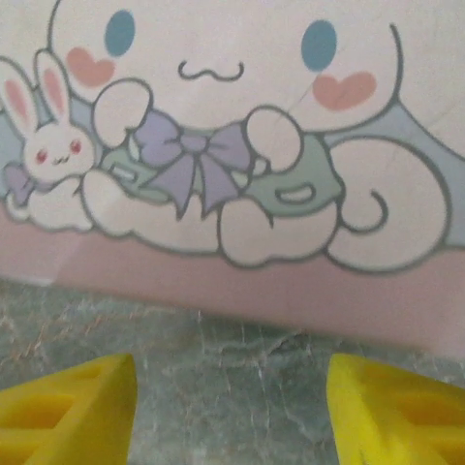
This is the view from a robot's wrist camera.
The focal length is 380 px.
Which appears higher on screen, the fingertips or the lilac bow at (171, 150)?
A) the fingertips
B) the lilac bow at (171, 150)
B
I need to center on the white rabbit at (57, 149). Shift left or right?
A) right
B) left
B
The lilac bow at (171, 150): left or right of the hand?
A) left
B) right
A
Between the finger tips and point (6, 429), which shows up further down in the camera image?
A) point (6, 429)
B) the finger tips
A
